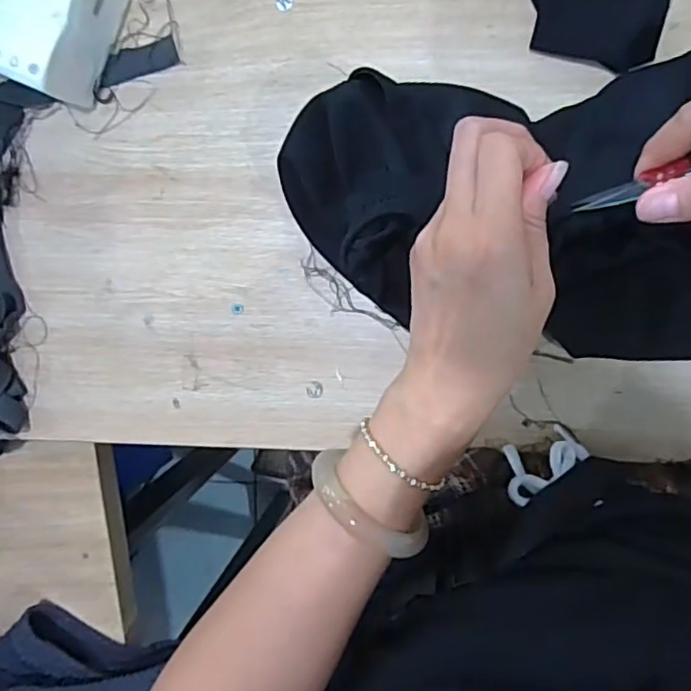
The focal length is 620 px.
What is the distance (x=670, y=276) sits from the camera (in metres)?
0.36

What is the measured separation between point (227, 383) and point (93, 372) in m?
0.10

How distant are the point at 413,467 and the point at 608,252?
15.9 cm

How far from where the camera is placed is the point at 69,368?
1.506 ft

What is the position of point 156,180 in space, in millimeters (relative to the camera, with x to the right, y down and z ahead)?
(-129, -113, 425)

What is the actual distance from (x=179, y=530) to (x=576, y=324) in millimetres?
833

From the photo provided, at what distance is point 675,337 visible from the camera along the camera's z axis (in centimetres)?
38.1

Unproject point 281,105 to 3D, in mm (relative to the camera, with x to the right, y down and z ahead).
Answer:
(-43, -161, 409)

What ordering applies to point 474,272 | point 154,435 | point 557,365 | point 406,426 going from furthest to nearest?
point 154,435 → point 557,365 → point 406,426 → point 474,272

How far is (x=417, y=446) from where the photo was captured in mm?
289

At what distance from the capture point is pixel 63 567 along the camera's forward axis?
53.0 centimetres

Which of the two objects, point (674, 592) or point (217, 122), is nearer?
point (674, 592)

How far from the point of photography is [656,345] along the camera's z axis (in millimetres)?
384

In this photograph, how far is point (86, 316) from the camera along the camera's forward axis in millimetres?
447

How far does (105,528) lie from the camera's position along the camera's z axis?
518 mm

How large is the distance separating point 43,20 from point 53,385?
0.24 meters

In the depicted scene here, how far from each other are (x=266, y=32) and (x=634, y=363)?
32.5 cm

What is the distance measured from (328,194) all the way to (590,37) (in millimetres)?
185

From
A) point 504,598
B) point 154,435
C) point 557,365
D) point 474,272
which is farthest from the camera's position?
point 154,435

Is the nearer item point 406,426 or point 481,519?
point 406,426

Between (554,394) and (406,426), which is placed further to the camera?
(554,394)

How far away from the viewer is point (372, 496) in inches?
11.54

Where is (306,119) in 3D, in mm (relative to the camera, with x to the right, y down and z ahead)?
(-22, -132, 357)
